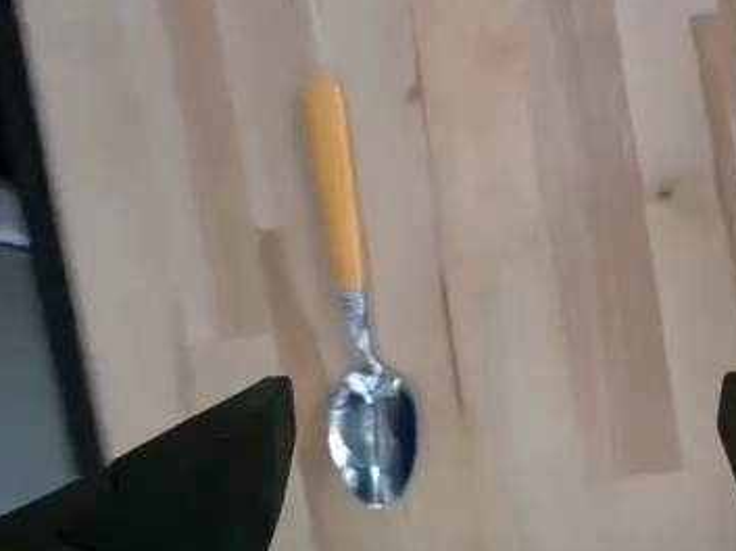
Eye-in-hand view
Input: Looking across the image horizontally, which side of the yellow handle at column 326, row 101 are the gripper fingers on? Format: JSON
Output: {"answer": "right"}
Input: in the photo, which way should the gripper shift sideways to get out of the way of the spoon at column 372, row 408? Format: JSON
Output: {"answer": "right"}
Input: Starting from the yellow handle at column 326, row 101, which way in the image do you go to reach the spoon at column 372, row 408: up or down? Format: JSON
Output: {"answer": "down"}
